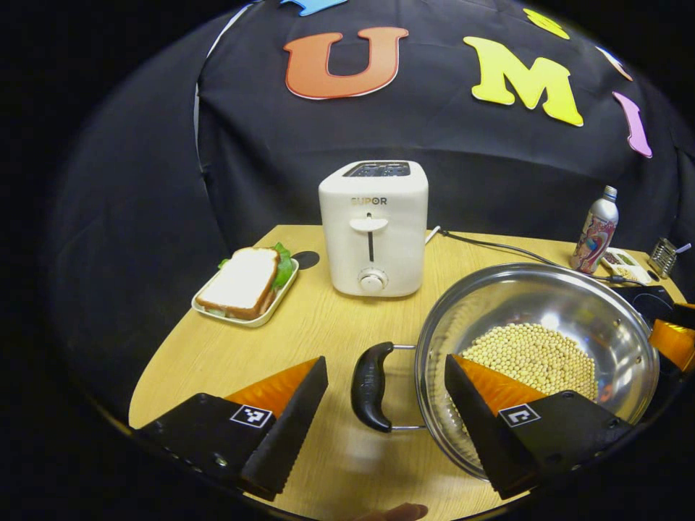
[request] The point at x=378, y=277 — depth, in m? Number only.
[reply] 0.256
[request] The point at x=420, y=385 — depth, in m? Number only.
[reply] 0.116
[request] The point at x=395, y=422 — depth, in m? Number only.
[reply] 0.146
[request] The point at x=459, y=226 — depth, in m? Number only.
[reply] 0.534
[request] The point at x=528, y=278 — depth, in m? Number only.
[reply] 0.193
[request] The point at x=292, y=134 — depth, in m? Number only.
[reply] 0.465
